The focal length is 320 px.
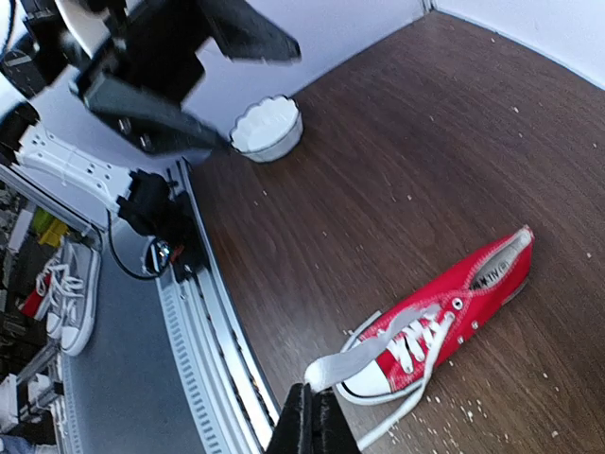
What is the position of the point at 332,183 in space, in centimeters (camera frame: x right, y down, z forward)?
(3.8, -6.2, 48.0)

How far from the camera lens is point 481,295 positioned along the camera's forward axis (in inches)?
10.63

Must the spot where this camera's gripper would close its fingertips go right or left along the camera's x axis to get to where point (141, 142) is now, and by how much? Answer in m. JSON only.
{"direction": "left", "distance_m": 0.098}

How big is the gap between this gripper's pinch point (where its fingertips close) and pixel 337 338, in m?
0.287

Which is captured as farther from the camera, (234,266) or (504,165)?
(234,266)

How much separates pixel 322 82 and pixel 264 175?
0.797 feet

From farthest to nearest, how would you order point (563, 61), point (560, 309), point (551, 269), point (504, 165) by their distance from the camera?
point (563, 61) > point (504, 165) > point (551, 269) > point (560, 309)

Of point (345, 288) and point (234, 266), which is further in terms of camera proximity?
point (234, 266)

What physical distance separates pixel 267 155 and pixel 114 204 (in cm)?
26.5

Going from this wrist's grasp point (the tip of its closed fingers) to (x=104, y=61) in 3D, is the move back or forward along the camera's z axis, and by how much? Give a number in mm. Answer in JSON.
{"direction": "forward", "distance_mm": 48}

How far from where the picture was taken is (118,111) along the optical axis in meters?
0.130

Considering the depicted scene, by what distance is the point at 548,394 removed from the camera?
23.5 cm

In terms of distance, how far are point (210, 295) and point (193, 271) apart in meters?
0.059

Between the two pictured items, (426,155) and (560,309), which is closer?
(560,309)

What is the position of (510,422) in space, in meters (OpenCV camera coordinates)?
(0.210, 0.203, 0.240)

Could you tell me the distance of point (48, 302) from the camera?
60.1cm

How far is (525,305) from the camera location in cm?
29.2

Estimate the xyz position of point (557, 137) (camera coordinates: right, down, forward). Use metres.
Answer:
(0.366, -0.128, 0.358)

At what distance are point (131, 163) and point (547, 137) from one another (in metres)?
0.792

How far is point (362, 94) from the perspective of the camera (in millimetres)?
553

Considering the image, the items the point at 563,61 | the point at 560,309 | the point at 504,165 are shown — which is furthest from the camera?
the point at 563,61

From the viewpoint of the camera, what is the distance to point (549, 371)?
0.810 feet

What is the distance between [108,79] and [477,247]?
38.7cm

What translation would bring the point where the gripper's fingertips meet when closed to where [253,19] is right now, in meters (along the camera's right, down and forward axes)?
(-0.030, -0.162, 0.050)

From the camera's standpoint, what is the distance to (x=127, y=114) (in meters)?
0.133

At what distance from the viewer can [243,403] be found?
1.198 feet

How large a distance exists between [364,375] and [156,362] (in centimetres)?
34.5
